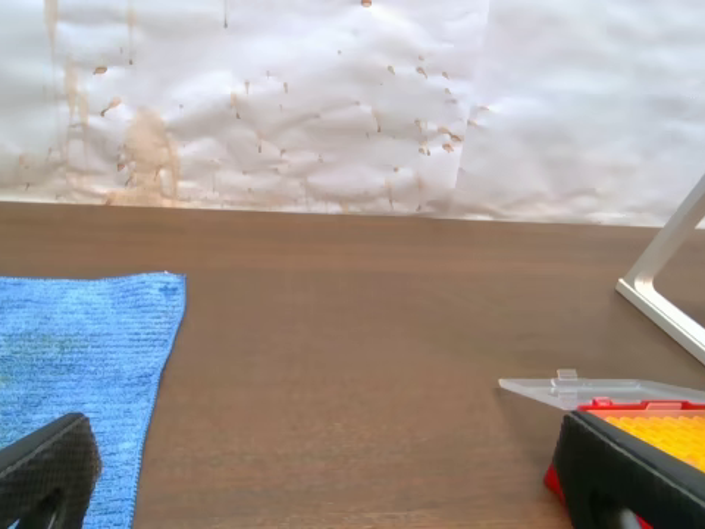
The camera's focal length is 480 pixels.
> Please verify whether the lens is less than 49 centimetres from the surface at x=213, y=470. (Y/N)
Y
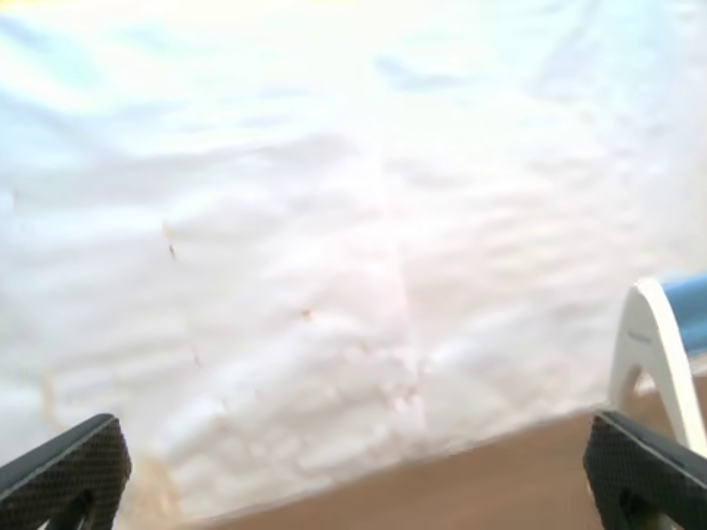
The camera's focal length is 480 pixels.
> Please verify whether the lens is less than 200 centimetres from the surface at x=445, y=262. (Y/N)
Y
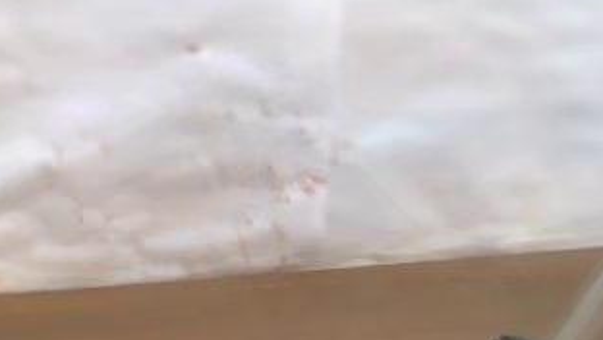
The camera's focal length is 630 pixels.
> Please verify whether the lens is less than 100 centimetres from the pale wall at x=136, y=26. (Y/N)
Y
